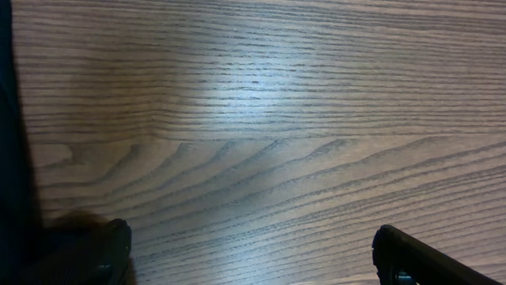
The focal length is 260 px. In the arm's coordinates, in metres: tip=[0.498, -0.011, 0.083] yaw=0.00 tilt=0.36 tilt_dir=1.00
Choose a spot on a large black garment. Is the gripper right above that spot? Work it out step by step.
Large black garment: pixel (18, 217)
Spot straight below the gripper: (227, 172)
Offset right in the picture ≈ -0.119 m
Offset up in the picture ≈ -0.017 m
Picture right, in the arm's axes = (cos(yaw), sin(yaw)) = (cos(0.00), sin(0.00)) = (1.000, 0.000)
Picture up, in the arm's axes = (-sin(yaw), cos(yaw)) = (0.000, 1.000)
Move = offset right × picture right + offset up × picture up = -0.119 × (1.000, 0.000) + (-0.017) × (0.000, 1.000) = (-0.119, -0.017) m
Goal = tip + move = (0.498, -0.011) + (-0.119, -0.017) = (0.379, -0.028) m
Distance to move = √((-0.119)² + (-0.017)²) = 0.120 m
Lined up (within 0.02 m)? 0.120 ≥ 0.02, so no
